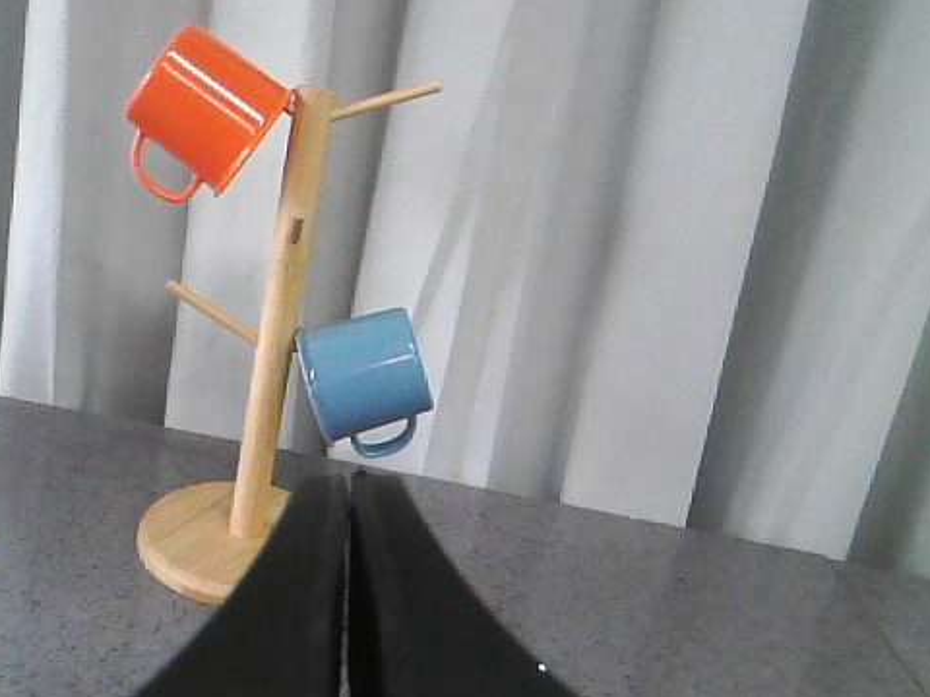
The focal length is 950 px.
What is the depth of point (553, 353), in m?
0.727
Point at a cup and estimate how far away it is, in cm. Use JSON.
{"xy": [361, 364], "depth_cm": 54.8}
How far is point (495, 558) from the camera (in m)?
0.643
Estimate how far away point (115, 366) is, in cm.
77.6
